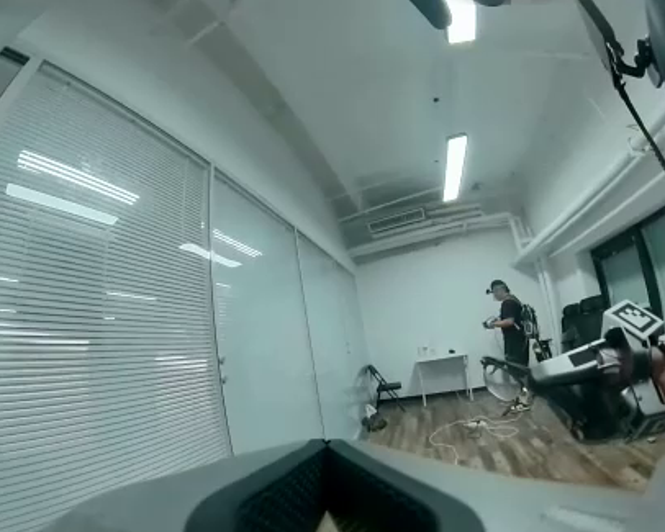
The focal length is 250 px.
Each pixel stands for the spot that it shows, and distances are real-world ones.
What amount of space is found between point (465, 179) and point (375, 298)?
2.569m

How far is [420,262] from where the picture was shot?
436.4cm

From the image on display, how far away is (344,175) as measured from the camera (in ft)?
11.542

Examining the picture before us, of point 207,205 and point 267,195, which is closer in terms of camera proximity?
point 207,205

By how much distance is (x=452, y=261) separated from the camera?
13.718 feet

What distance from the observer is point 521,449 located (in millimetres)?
1491

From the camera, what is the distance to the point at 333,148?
3.006 m

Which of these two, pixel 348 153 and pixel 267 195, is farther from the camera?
pixel 348 153

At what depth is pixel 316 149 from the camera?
3.121 meters

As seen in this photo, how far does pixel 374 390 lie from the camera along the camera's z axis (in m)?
3.718

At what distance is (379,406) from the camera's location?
3665mm

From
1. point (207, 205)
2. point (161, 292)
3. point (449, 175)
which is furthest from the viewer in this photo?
point (449, 175)

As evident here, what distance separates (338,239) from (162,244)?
3116mm

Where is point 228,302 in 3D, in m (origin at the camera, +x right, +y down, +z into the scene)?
(-0.594, 0.196, 1.325)

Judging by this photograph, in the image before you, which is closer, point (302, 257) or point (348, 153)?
point (302, 257)

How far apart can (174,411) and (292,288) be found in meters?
1.424

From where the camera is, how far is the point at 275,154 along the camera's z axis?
8.442 feet

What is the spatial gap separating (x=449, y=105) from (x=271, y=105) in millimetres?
1985

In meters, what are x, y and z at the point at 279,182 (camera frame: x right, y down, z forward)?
(-0.529, -0.860, 2.464)

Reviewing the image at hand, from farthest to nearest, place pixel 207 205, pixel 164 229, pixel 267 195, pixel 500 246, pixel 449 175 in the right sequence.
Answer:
pixel 500 246 → pixel 449 175 → pixel 267 195 → pixel 207 205 → pixel 164 229

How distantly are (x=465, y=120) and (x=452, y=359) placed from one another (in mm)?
3525

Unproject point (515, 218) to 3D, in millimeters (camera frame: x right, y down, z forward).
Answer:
(3063, -887, 3726)

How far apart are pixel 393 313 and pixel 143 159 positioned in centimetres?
404.7
